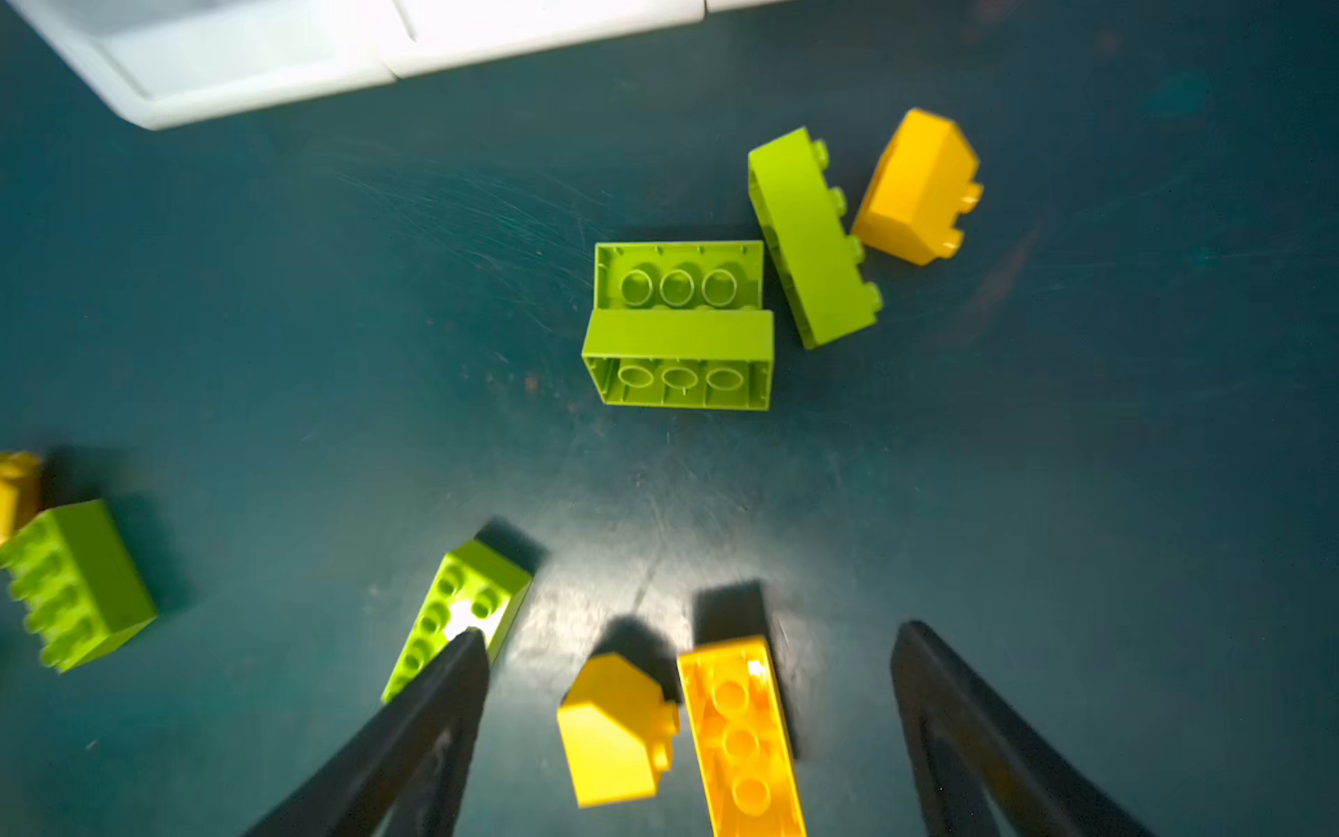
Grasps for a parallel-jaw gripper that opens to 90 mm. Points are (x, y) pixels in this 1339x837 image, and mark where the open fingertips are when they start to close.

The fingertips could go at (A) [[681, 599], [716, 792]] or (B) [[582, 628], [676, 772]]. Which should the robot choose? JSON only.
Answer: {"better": "B", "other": "slips"}

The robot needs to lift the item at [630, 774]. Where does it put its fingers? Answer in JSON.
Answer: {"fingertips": [[552, 665], [704, 739]]}

